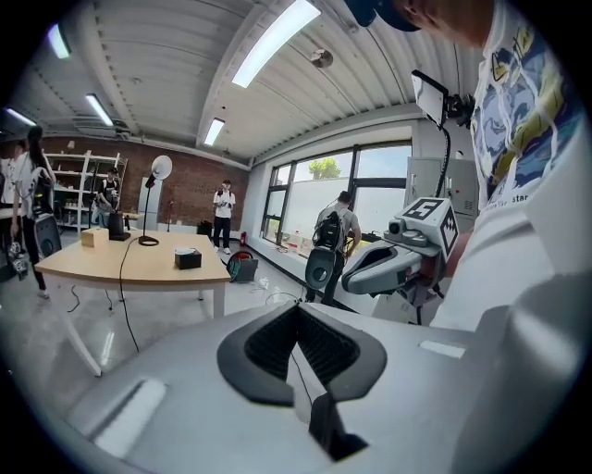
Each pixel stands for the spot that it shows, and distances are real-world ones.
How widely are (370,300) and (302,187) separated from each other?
8.471ft

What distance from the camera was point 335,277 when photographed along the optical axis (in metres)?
1.602

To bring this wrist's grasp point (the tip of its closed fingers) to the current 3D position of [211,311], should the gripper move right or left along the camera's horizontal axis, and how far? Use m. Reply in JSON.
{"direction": "left", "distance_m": 0.901}

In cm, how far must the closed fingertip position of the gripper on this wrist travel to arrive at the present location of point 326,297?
176.0

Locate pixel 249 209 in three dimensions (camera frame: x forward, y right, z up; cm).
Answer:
(437.1, -147.6, 81.5)

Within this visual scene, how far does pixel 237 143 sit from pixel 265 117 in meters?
1.608

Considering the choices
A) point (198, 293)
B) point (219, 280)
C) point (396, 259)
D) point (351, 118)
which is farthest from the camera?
point (351, 118)

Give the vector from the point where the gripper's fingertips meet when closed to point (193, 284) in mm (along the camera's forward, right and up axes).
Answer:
(417, -461, -172)

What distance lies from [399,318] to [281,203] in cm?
338.7

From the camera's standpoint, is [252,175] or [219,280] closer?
[219,280]

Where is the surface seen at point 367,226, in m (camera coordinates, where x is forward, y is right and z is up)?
(1.945, 1.093, 0.125)

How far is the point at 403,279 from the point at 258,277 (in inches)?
98.24

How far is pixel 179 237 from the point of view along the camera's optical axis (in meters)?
1.058

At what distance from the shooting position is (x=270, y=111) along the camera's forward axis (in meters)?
1.978

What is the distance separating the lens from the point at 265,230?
4.172m

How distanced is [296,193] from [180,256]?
115.86 inches

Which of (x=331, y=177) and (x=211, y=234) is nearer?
(x=331, y=177)

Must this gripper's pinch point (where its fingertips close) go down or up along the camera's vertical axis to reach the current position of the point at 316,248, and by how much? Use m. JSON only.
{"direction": "down", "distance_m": 0.115}

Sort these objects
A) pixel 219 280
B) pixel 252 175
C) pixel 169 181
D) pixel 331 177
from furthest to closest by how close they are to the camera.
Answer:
1. pixel 252 175
2. pixel 169 181
3. pixel 331 177
4. pixel 219 280

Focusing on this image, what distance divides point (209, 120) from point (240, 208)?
9.775 ft

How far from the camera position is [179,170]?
3.185 metres

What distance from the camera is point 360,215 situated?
2.051m

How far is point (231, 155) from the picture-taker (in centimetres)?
404.4

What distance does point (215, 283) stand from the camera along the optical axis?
1.961ft

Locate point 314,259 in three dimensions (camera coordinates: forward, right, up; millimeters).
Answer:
(1656, 245, -303)

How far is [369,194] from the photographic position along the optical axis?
1955 mm
